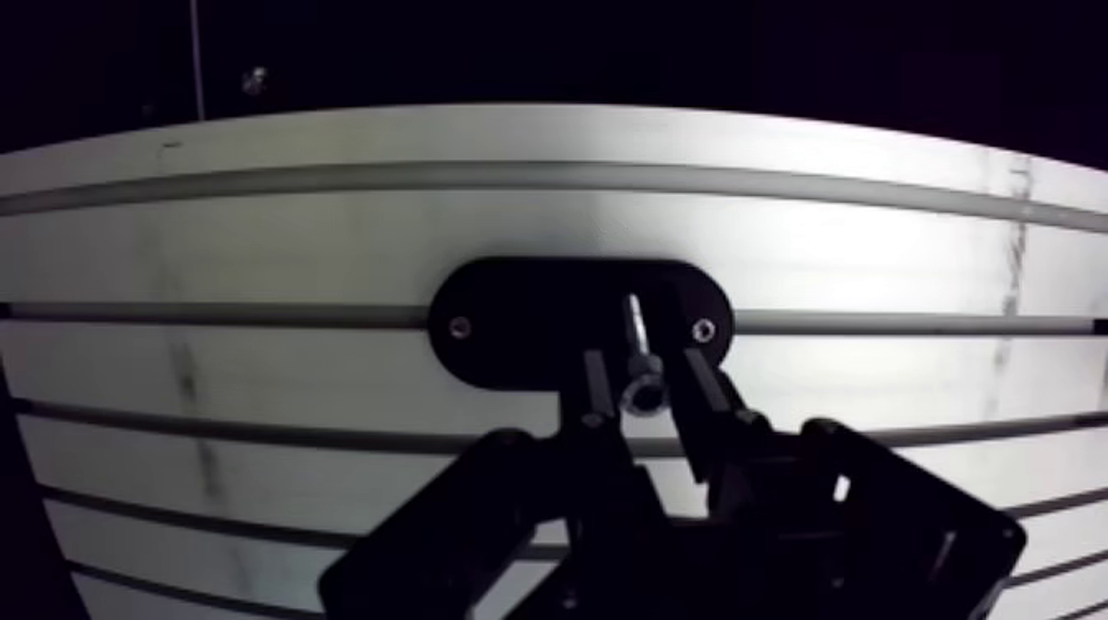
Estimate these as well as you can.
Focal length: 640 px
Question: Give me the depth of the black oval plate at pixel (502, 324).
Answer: Approximately 8.3 inches.

